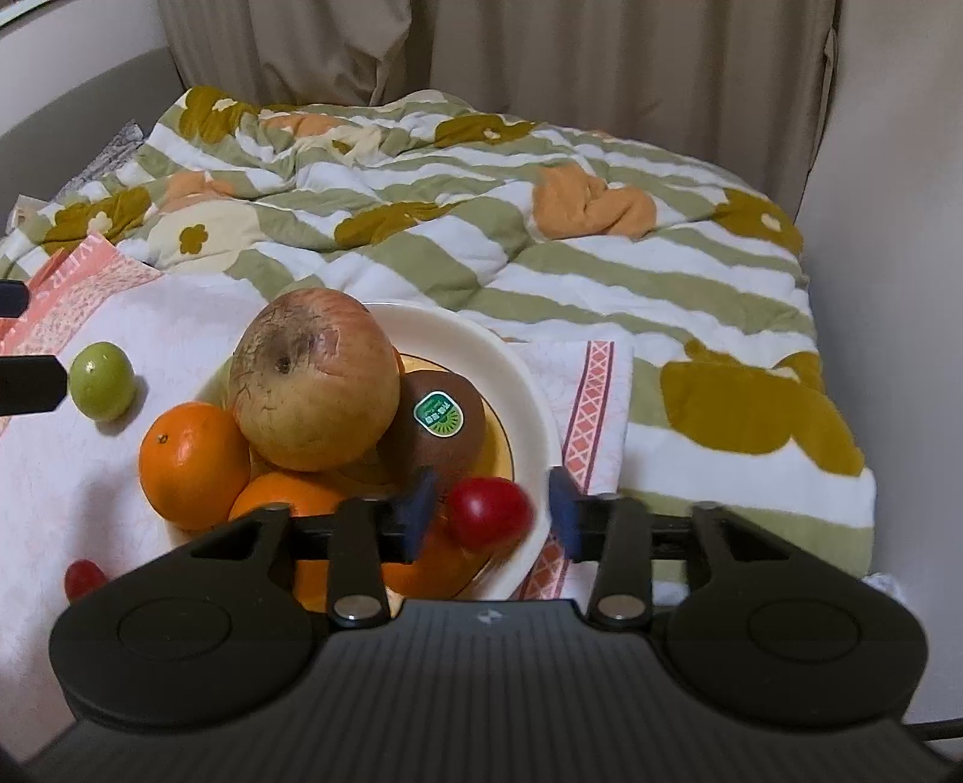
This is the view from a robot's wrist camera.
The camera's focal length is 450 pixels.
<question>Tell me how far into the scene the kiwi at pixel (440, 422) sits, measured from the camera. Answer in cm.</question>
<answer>19.1cm</answer>
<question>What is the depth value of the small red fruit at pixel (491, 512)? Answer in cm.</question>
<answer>14.7cm</answer>
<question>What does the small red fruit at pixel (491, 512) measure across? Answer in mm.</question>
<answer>31mm</answer>
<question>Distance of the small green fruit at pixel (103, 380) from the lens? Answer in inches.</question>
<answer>8.4in</answer>
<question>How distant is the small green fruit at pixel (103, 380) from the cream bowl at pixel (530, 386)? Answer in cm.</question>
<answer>27.1cm</answer>
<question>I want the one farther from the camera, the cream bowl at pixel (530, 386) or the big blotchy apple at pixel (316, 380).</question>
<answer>The cream bowl</answer>
